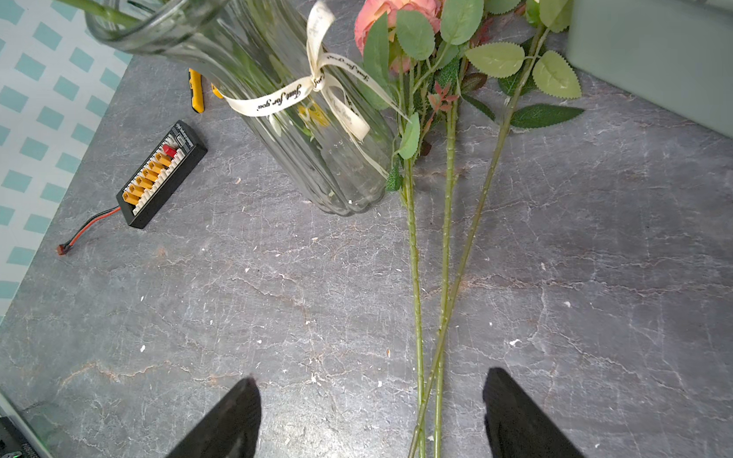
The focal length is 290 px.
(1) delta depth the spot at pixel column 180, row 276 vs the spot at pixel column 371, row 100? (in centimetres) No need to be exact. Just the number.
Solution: 16
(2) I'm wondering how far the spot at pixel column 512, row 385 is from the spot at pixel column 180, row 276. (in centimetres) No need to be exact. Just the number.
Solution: 40
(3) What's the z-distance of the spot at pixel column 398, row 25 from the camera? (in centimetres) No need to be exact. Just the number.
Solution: 26
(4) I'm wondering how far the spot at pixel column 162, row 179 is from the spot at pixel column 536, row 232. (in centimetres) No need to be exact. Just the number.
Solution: 46
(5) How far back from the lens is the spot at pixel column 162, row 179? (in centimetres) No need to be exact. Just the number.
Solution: 41
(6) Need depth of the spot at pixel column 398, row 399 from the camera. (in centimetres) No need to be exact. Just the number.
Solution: 24
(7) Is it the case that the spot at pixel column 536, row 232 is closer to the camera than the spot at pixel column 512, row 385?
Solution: no
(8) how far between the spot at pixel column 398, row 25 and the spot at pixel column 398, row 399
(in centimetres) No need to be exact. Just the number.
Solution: 30
